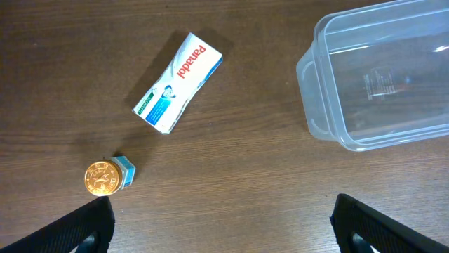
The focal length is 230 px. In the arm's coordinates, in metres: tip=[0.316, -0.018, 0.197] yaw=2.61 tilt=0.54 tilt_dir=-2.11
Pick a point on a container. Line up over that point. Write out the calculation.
Container: at (373, 65)
Where the gripper would land: (223, 165)
Offset right in the picture ≈ 0.206 m
Offset up in the picture ≈ 0.139 m
Picture right, in the arm's axes = (cos(yaw), sin(yaw)) = (cos(2.61), sin(2.61)) = (-0.862, 0.507)
Picture up, in the arm's axes = (-sin(yaw), cos(yaw)) = (-0.507, -0.862)
Move = offset right × picture right + offset up × picture up = 0.206 × (-0.862, 0.507) + 0.139 × (-0.507, -0.862) = (-0.248, -0.015) m
Target = tip + move = (0.316, -0.018) + (-0.248, -0.015) = (0.068, -0.033) m
Length of the move = √((-0.248)² + (-0.015)²) = 0.248 m
Lined up before the move (within 0.02 m)? 0.248 ≥ 0.02, so no
